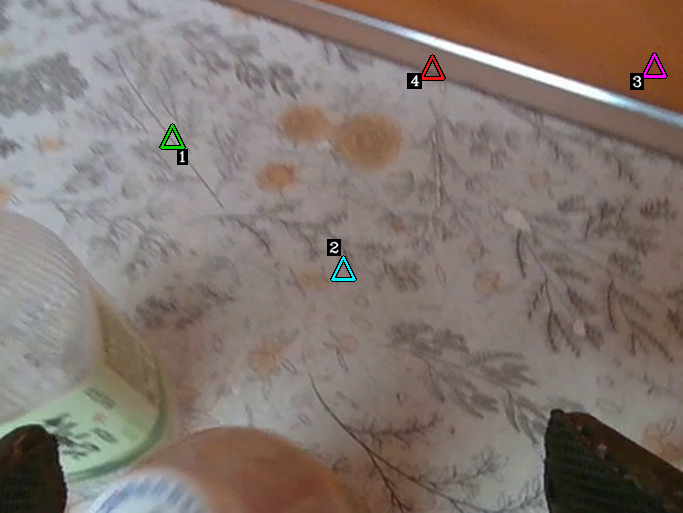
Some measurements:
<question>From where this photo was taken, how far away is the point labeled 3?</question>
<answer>38.3 centimeters.</answer>
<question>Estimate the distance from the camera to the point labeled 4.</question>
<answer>41.1 centimeters.</answer>
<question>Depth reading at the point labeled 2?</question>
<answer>34.6 centimeters.</answer>
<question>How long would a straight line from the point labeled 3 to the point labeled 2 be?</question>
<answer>21.1 centimeters.</answer>
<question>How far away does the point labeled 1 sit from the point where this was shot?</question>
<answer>39.1 centimeters.</answer>
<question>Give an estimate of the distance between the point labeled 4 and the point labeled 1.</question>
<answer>16.3 centimeters.</answer>
